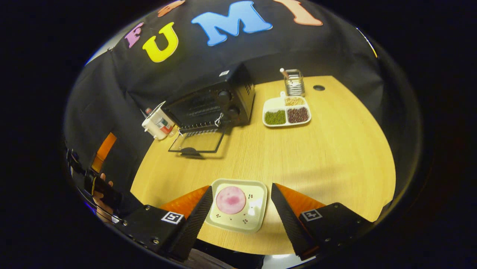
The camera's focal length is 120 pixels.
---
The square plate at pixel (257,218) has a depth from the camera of 19.3 centimetres.
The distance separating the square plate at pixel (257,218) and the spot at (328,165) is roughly 20.9 centimetres.
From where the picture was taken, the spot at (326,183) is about 18.7 centimetres away.
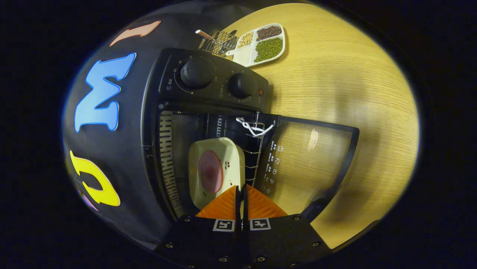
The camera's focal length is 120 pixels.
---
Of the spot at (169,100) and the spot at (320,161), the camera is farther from the spot at (320,161).
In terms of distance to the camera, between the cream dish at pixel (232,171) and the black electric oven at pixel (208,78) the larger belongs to the cream dish.
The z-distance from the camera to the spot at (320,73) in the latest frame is 12.5 centimetres.
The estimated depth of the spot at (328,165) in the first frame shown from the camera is 21.1 centimetres.
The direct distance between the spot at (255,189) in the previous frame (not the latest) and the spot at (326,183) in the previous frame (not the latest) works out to 16.5 centimetres.
